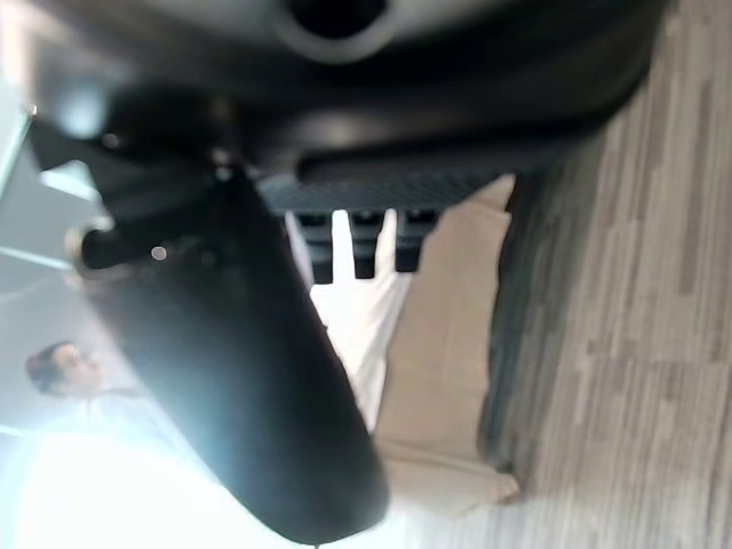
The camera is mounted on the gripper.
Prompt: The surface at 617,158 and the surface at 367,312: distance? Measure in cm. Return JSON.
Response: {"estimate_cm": 80.1}

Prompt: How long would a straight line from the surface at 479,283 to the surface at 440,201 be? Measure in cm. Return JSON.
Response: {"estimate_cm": 91.6}

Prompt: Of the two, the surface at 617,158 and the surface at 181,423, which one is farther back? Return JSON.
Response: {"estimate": "surface at 617,158"}

